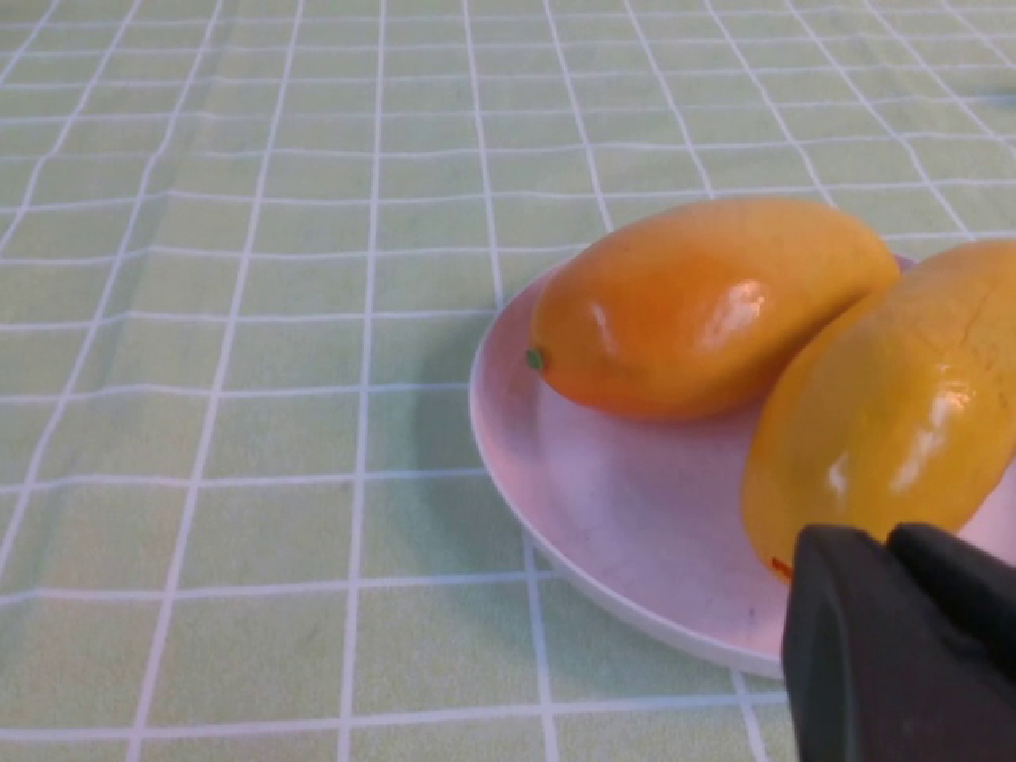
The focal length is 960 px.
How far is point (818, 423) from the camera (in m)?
0.233
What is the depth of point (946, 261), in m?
0.264
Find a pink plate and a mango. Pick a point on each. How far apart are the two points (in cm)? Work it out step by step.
Pink plate: pixel (626, 504), depth ≈ 28.4 cm
Mango: pixel (672, 321), depth ≈ 27.6 cm
Offset across the image ≈ 5.5 cm
Depth offset = 28.4 − 27.6 = 0.8 cm
Total distance = √(offset across the image² + depth offset²) = √(5.5² + 0.8²) = 5.6 cm
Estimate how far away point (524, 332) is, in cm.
32.8
